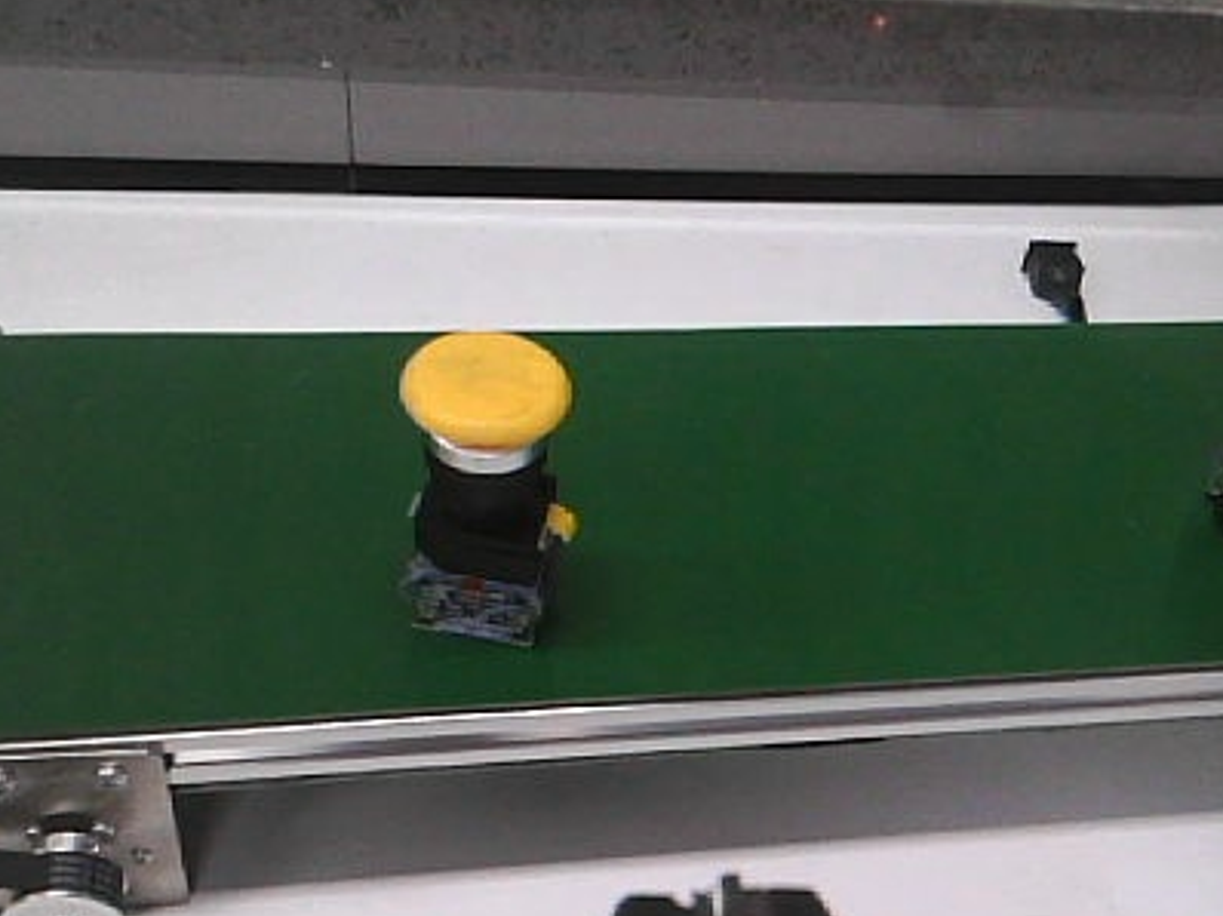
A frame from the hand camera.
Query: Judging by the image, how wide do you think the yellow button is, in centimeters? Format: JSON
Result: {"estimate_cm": 3.8}
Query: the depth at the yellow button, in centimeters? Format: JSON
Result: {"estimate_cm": 33.8}
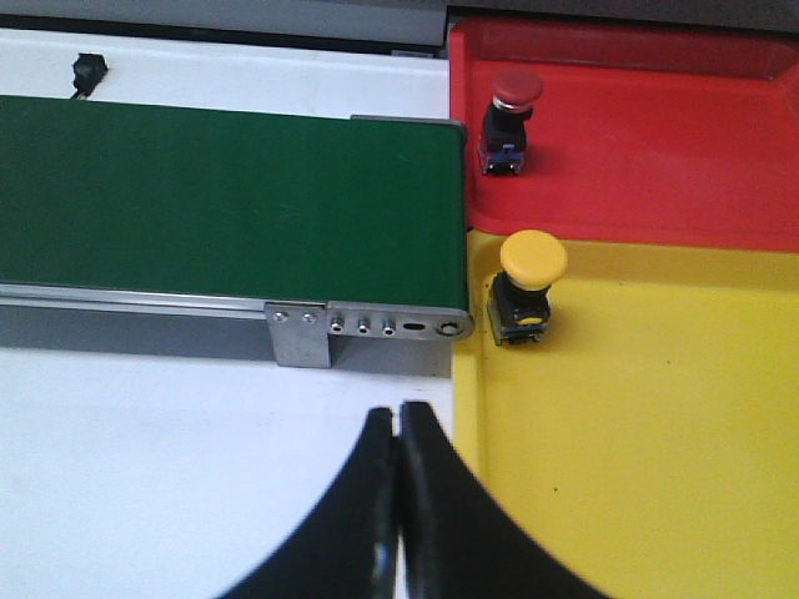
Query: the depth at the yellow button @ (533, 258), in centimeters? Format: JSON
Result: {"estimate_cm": 34.1}
